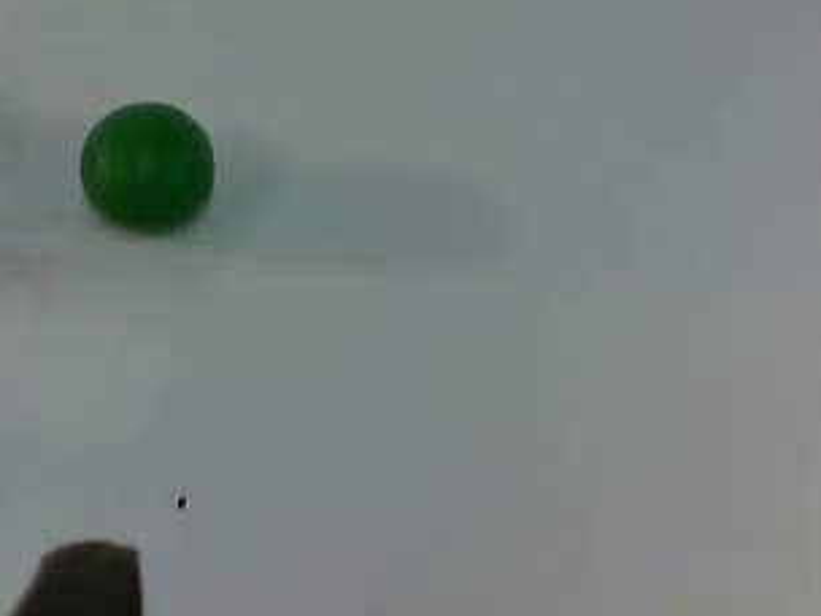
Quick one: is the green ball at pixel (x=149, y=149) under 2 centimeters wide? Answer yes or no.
no
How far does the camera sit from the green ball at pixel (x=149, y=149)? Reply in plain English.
Along the camera's viewing axis, the green ball at pixel (x=149, y=149) is 53.0 centimeters out.
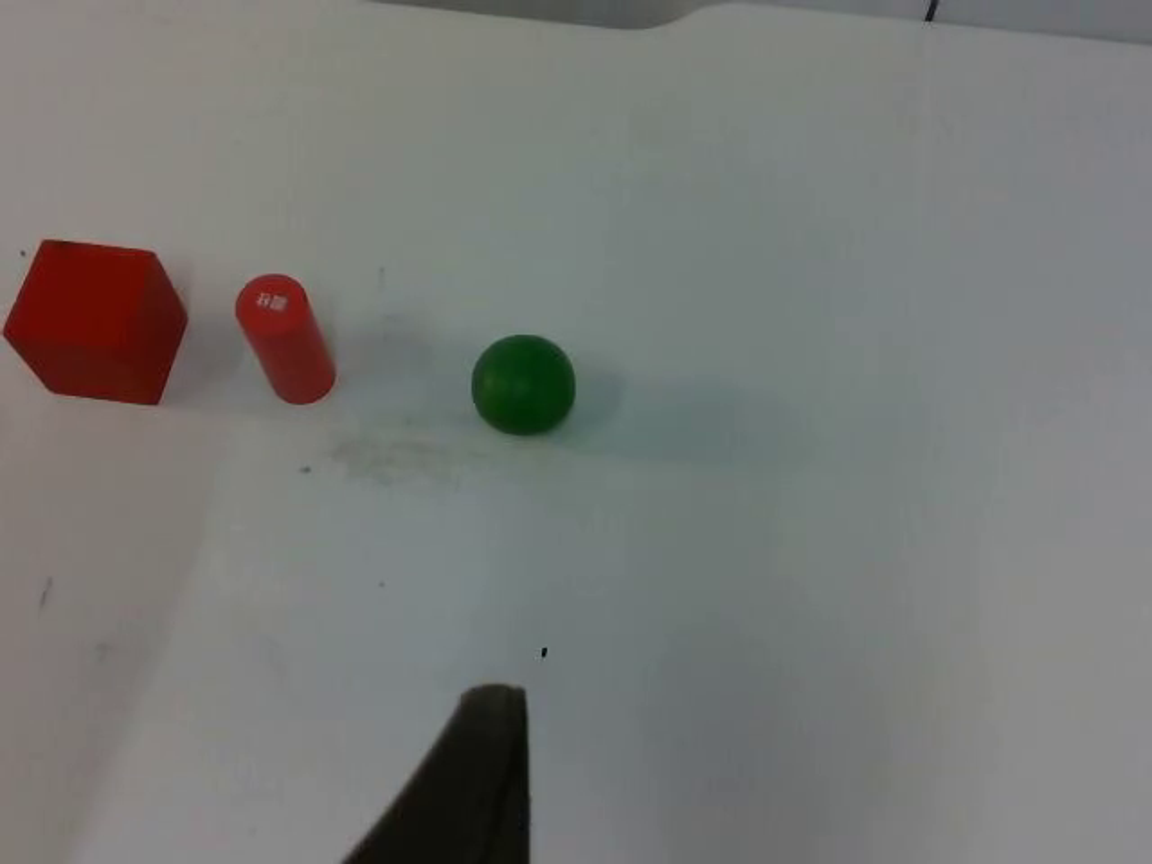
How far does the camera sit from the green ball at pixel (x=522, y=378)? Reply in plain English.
Along the camera's viewing axis, the green ball at pixel (x=522, y=378) is 45.4 centimeters out.
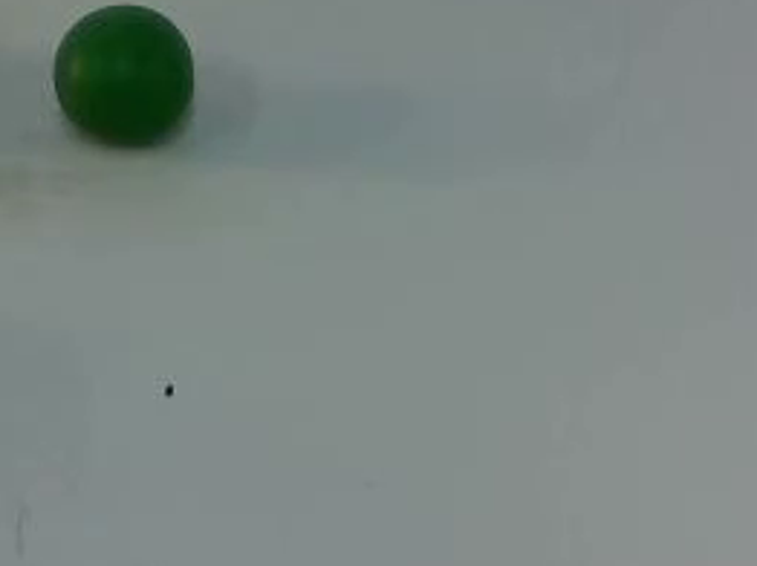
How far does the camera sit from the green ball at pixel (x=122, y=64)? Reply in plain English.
Along the camera's viewing axis, the green ball at pixel (x=122, y=64) is 54.0 centimeters out.
